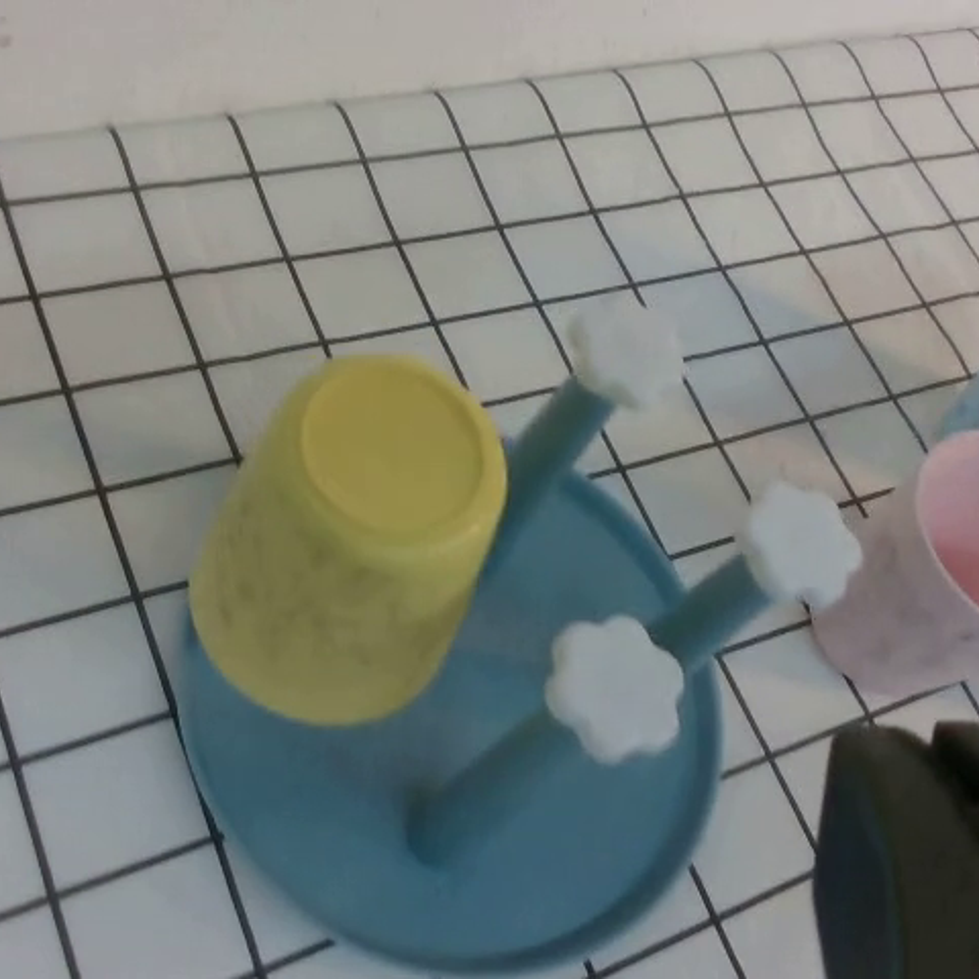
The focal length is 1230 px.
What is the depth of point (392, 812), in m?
0.40
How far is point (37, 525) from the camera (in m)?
0.41
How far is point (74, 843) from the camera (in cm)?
36.9
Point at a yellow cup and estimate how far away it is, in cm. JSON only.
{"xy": [331, 586], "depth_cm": 29.7}
